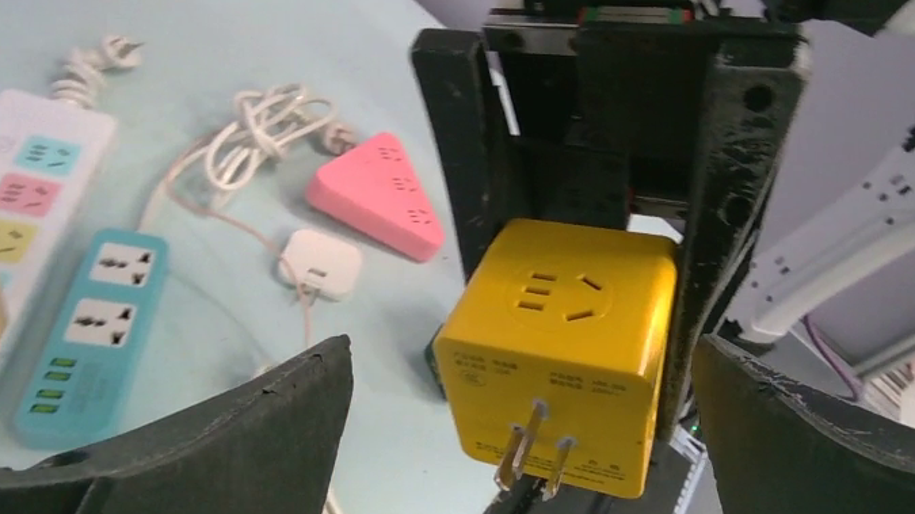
Quick check: width of the cube, in millimeters?
Answer: 60 mm.
Distance of the blue strip located at (90, 335) relative to the white power strip located at (15, 193), in millimeters?
Answer: 129 mm.
